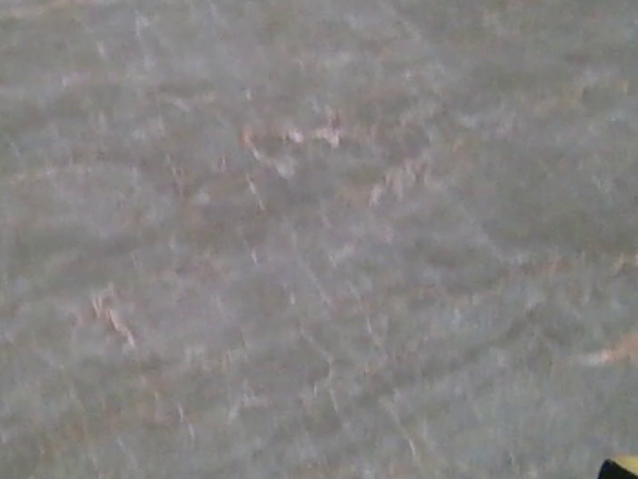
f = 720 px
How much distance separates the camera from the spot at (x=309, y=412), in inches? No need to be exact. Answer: 8 in.
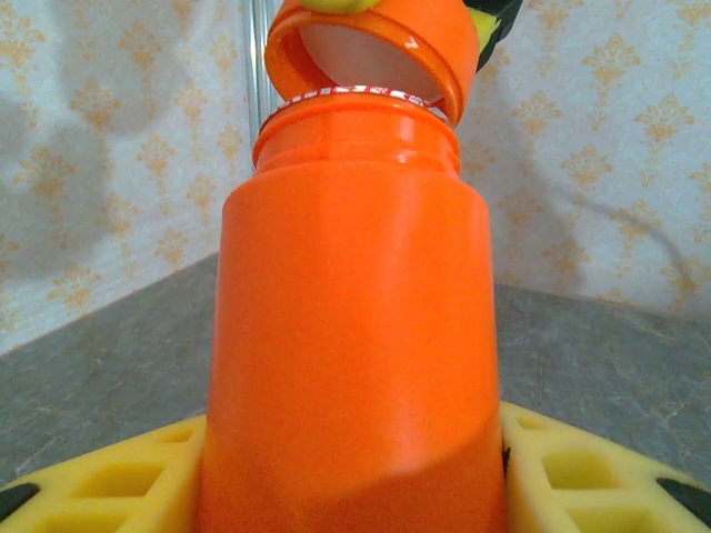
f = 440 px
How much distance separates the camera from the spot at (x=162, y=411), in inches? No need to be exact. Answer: 14 in.
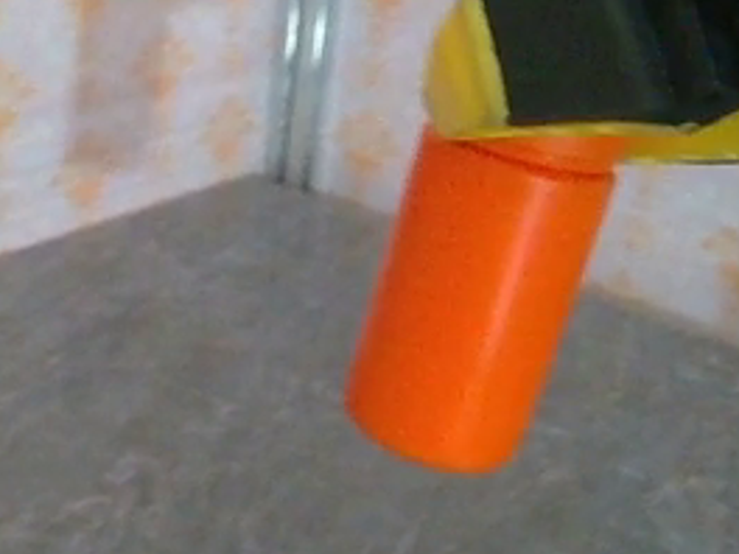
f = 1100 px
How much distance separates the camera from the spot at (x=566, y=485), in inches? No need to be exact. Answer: 20 in.
